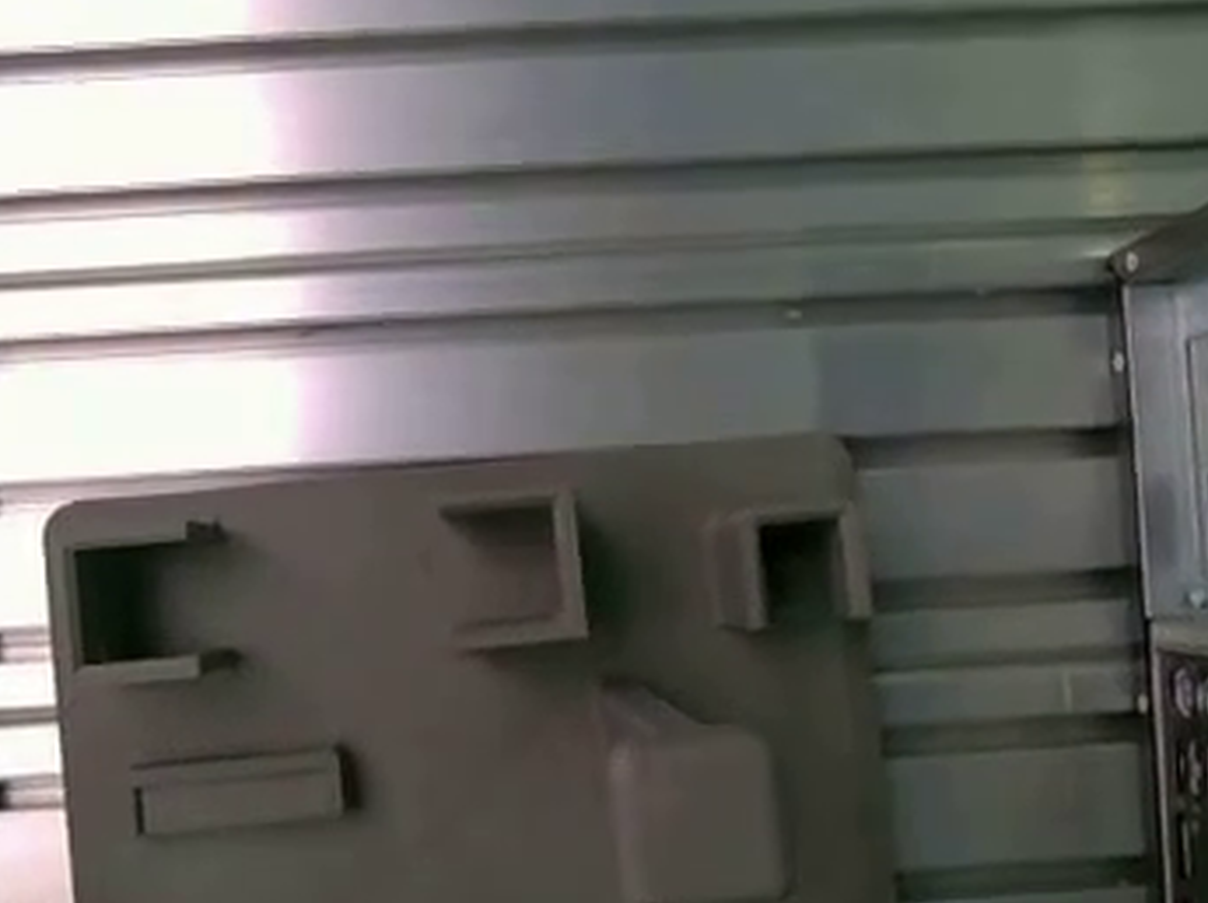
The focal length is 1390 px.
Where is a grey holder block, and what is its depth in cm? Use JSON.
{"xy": [688, 782], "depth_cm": 23.3}
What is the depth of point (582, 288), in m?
0.383
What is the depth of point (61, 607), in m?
0.335
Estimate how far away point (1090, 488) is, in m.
0.383
